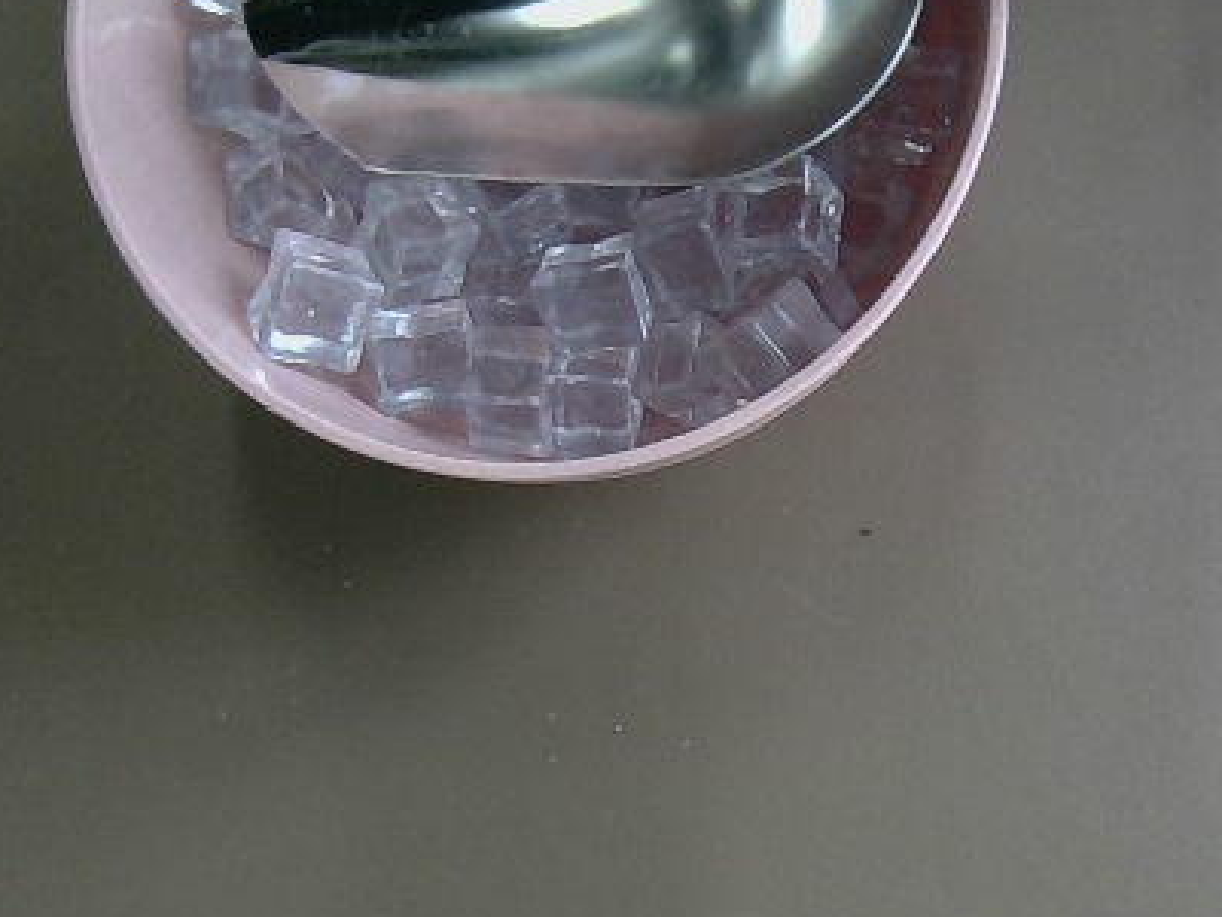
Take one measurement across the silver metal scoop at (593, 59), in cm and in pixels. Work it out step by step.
True span ≈ 13.6 cm
Opposite edges: (266, 59), (897, 59)
Apparent span = 897 - 266 = 631 px
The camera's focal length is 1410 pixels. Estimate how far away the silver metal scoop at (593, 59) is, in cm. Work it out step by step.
Distance from the camera = focal length · true span / apparent span = 1410 · 13.6 / 631 = 30.4 cm
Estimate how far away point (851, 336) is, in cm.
28.0
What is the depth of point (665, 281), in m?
0.322
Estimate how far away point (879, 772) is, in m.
0.369
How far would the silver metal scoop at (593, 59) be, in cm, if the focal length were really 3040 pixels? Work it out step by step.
Distance from the camera = focal length · true span / apparent span = 3040 · 13.6 / 631 = 65.5 cm
